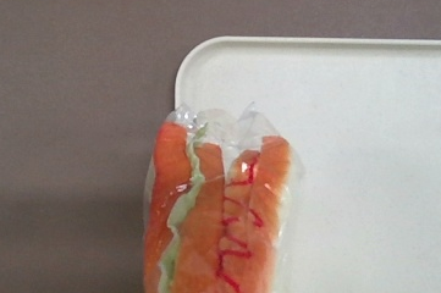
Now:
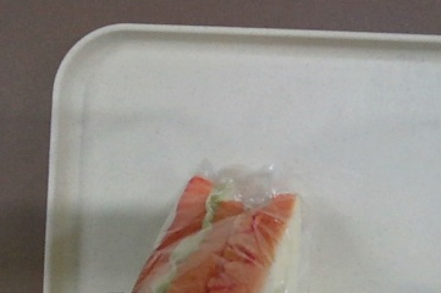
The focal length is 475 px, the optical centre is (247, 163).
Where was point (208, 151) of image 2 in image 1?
[285, 126]
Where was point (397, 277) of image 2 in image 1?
[419, 208]
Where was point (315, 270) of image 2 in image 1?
[363, 206]
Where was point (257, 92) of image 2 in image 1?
[319, 83]
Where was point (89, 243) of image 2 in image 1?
hidden
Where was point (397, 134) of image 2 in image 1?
[417, 110]
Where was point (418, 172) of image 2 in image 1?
[432, 136]
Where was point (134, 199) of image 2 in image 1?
hidden
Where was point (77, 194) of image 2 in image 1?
hidden
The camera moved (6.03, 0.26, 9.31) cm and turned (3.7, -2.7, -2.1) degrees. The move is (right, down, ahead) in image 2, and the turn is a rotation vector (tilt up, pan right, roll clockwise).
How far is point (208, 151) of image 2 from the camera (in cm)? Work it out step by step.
Same point in image 1: (285, 126)
Lens distortion: small
Without the rotation = (285, 126) rotated by (-3.7, 2.7, 2.1) degrees = (308, 158)
Disparity in x = 308 - 208 = 100 px
Pixels from centre = 308 - 247 = 61 px
Depth = (focal length * move right - pixels from centre * move ahead) / disparity = (475 * 6.03 - 61 * 9.31) / 100 = (2864.25 - 567.91) / 100 = 2296.34 / 100 = 23.0 cm
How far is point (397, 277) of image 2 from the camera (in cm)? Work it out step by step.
Same point in image 1: (419, 208)
Lens distortion: small
Without the rotation = (419, 208) rotated by (-3.7, 2.7, 2.1) degrees = (444, 247)
Disparity in x = 444 - 397 = 47 px
Pixels from centre = 444 - 247 = 197 px
Depth = (focal length * move right - pixels from centre * move ahead) / disparity = (475 * 6.03 - 197 * 9.31) / 47 = (2864.25 - 1834.07) / 47 = 1030.18 / 47 = 21.9 cm
